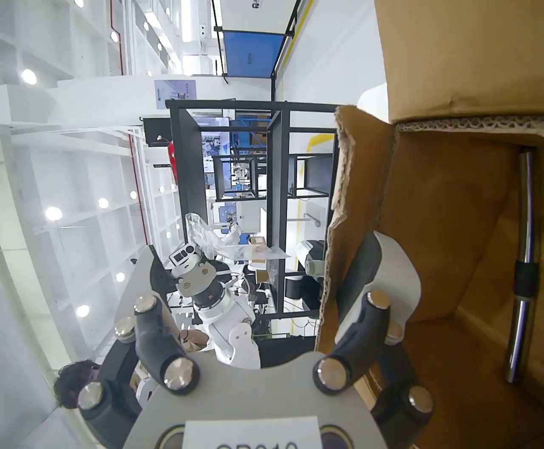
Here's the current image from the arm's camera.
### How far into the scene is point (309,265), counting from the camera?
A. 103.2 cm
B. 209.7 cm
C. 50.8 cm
A.

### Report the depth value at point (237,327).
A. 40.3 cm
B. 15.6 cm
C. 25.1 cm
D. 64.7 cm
A.

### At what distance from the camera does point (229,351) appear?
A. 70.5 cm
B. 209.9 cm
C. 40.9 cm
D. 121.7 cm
C.

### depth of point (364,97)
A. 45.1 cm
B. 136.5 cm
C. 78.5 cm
A.

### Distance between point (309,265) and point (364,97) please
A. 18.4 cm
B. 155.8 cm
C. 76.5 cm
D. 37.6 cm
C.

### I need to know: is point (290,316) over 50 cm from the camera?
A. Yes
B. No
A.

